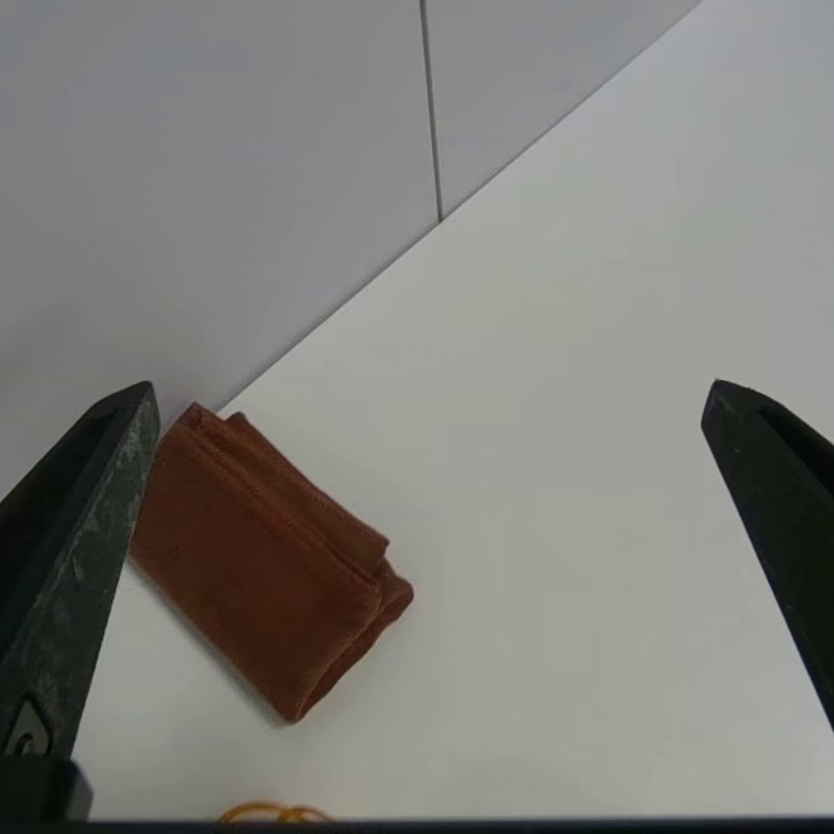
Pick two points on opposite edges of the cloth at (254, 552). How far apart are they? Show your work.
Actual size: about 9.4 cm
Edges: (188, 621), (317, 488)
Apparent size = sqrt((317 - 188)^2 + (621 - 488)^2) = 185 px
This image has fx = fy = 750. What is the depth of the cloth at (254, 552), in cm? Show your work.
Depth = focal length * actual size / apparent size = 750 * 9.4 / 185 = 38.1 cm
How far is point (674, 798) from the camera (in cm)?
33.2
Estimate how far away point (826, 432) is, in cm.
40.5
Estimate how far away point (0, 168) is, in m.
0.28
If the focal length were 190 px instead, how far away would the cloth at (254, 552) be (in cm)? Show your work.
Depth = focal length * actual size / apparent size = 190 * 9.4 / 185 = 9.7 cm
